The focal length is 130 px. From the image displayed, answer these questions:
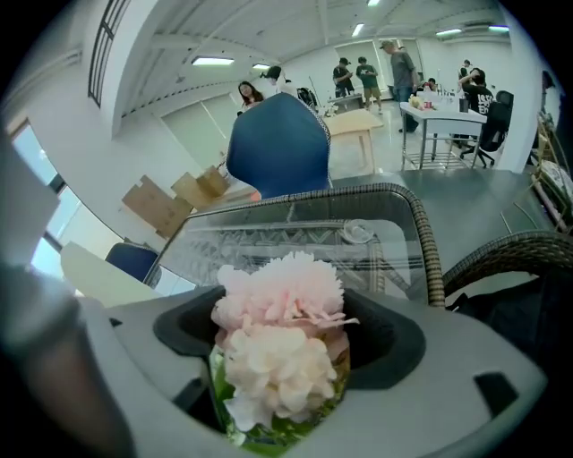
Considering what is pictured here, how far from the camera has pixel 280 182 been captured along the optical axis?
60.2cm

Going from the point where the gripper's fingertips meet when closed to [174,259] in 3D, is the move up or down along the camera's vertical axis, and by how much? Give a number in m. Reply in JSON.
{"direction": "down", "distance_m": 0.045}

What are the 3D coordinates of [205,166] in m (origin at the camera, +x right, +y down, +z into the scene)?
(-2.278, -1.685, 3.339)

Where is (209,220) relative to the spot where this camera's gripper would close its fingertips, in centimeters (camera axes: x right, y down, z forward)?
(-19.9, -6.8, 23.4)

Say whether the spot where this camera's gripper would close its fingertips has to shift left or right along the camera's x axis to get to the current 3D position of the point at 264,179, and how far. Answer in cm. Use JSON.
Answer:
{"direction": "left", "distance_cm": 9.1}

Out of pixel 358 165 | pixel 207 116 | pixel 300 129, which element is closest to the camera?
pixel 300 129

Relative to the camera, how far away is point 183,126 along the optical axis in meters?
2.60

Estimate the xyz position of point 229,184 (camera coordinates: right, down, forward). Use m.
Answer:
(-1.518, -1.121, 3.433)

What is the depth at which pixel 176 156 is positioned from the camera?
256.2 cm

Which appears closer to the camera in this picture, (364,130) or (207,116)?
(364,130)

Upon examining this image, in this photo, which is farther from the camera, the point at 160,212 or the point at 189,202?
the point at 189,202

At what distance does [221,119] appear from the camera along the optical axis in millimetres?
3695

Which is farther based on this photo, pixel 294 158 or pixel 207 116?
pixel 207 116

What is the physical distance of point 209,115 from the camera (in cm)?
326.1

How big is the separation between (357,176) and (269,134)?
1046 mm

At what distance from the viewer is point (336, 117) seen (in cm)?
100.0

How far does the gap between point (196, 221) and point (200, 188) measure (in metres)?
3.48

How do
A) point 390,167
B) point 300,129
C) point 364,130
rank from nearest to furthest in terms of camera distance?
1. point 300,129
2. point 364,130
3. point 390,167

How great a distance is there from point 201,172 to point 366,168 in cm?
384.2

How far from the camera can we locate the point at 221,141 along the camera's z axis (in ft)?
12.50

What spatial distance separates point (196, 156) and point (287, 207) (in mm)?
4204

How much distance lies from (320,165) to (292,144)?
135 millimetres

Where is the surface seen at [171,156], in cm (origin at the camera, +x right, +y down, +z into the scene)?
(-272.6, -167.2, 243.8)

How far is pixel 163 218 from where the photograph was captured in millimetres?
2123

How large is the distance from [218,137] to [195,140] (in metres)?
0.94

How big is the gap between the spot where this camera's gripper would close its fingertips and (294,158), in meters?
0.51

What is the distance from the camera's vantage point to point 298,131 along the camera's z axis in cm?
42.6
